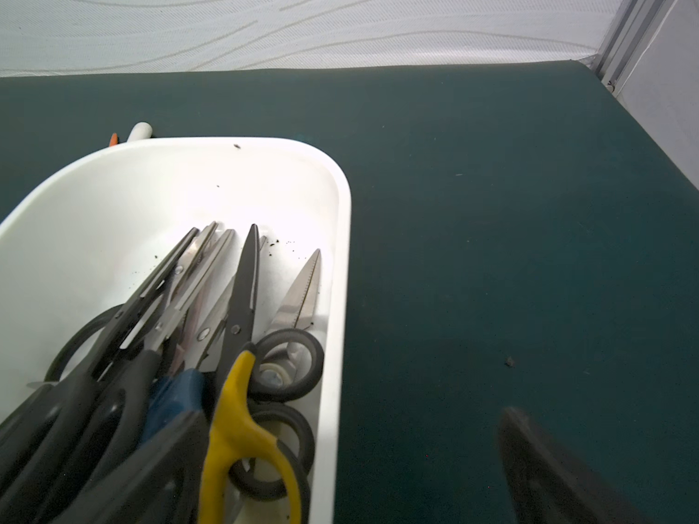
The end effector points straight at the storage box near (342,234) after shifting 0.4 cm to the left and 3.4 cm up.
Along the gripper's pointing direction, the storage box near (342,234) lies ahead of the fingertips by 6.6 cm.
